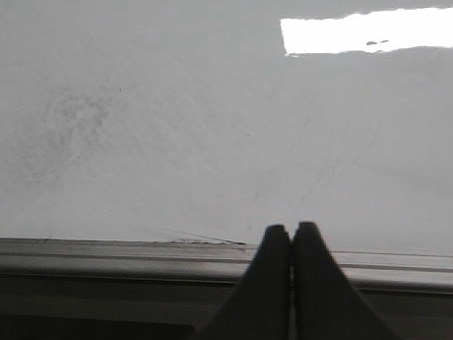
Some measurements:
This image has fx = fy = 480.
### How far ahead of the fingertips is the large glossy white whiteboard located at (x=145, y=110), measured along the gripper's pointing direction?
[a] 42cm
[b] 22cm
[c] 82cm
[b] 22cm

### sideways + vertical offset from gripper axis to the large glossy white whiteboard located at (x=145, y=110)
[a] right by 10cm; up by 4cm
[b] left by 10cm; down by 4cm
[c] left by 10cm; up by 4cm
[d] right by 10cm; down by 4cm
[b] left by 10cm; down by 4cm

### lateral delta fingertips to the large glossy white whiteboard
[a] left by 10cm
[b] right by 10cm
[a] left by 10cm

